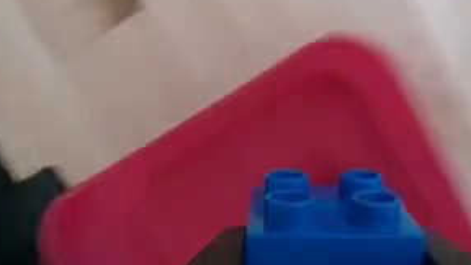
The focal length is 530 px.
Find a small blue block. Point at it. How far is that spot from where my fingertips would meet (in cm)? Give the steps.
Where the fingertips would meet: at (330, 246), depth ≈ 10.9 cm
Small blue block: at (336, 241), depth ≈ 9.3 cm
Ahead = object depth - fingertip depth = 9.3 - 10.9 = -1.6 cm
Right of the fingertips ≈ -0.1 cm
Down from the fingertips ≈ -0.4 cm
Total distance = √(ahead² + right² + down²) = √((-1.6)² + (-0.1)² + (-0.4)²) = 1.7 cm
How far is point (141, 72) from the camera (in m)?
0.223
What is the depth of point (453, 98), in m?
0.217
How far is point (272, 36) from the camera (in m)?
0.217
